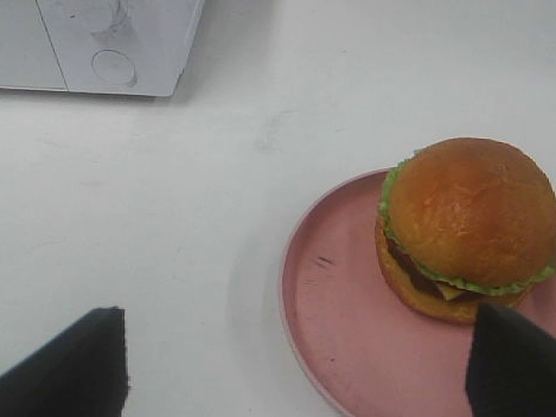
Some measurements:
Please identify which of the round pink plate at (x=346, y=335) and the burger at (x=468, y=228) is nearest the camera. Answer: burger
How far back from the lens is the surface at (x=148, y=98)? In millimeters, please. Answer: 530
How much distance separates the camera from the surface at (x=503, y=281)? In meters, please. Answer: 0.323
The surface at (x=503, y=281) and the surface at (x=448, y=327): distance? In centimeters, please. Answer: 7.1
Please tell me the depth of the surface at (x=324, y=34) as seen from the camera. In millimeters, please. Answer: 589
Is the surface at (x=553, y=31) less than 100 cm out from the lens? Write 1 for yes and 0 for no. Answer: 1
